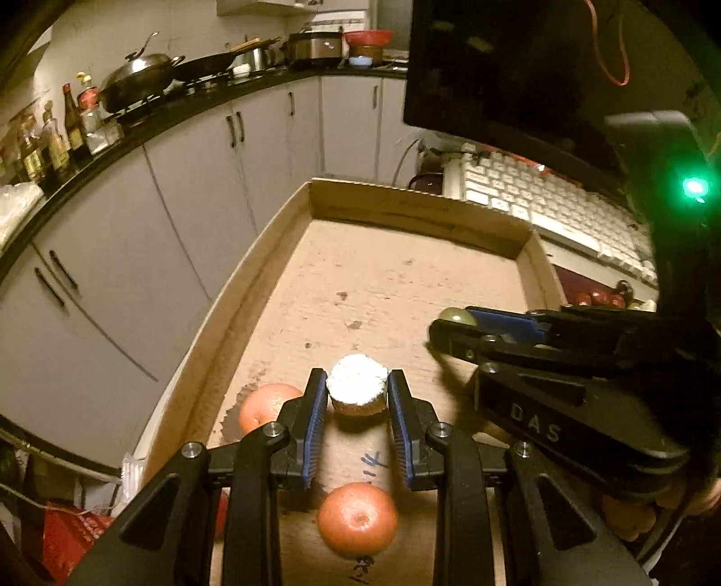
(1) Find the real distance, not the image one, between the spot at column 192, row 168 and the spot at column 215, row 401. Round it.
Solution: 85 centimetres
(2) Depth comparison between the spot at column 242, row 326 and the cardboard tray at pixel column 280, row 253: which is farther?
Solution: the cardboard tray at pixel column 280, row 253
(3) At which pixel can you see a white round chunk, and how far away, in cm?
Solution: column 357, row 383, 12 centimetres
